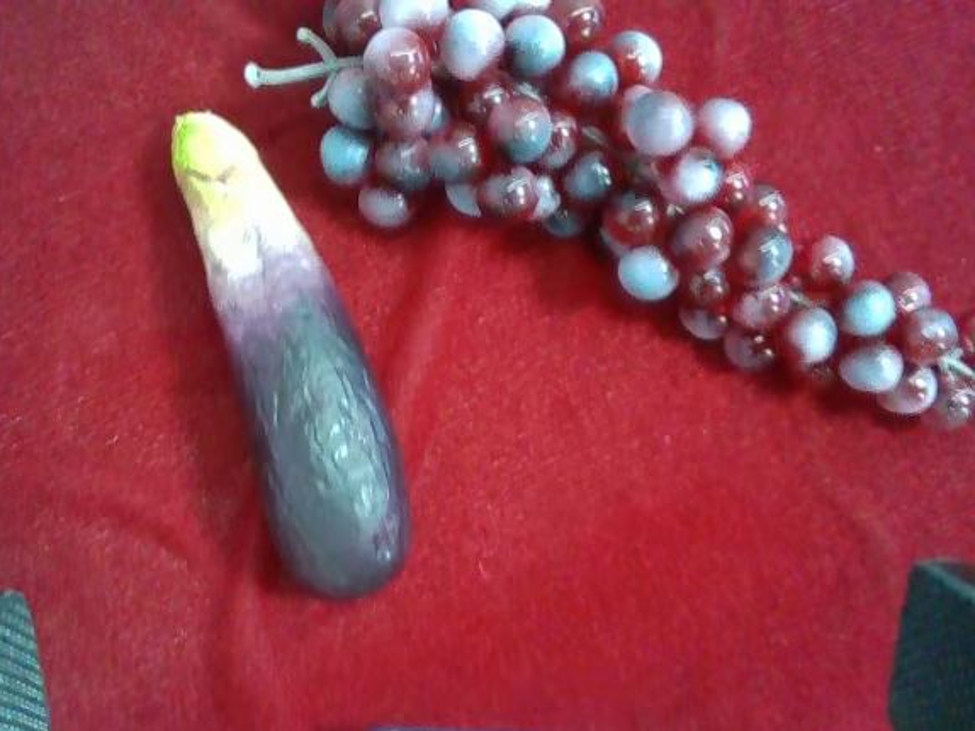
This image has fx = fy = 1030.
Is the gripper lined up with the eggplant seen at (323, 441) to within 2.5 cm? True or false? false
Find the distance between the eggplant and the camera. roughly 29.1 cm
